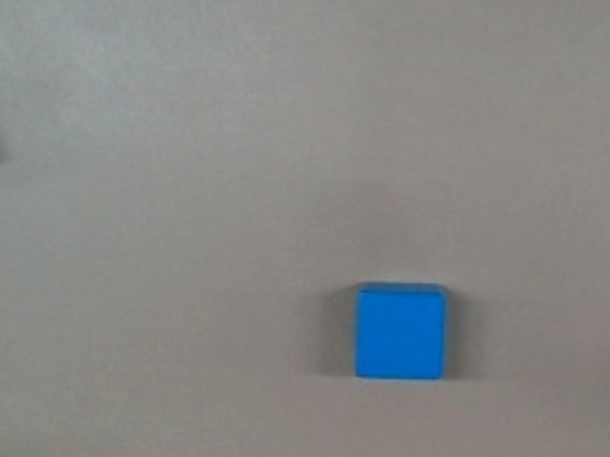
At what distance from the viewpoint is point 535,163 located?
520 millimetres

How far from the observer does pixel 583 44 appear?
512 mm

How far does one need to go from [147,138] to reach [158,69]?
0.134ft

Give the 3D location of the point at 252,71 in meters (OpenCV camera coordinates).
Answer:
(-0.029, -0.091, 0.540)

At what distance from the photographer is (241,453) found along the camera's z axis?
1.832 ft

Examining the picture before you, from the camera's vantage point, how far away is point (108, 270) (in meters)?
0.56

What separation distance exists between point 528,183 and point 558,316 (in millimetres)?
83

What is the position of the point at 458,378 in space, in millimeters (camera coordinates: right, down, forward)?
(95, 93, 536)

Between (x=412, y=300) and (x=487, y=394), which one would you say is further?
(x=487, y=394)

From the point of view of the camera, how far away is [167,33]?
1.789 ft

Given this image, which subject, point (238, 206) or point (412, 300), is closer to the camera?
point (412, 300)

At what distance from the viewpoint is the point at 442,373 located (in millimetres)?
537

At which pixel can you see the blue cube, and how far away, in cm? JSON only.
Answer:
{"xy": [398, 332], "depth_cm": 49.0}

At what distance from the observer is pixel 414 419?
1.778 ft

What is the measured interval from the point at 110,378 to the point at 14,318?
0.225ft

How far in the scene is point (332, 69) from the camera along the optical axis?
533 mm

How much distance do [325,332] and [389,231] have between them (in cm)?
7.4
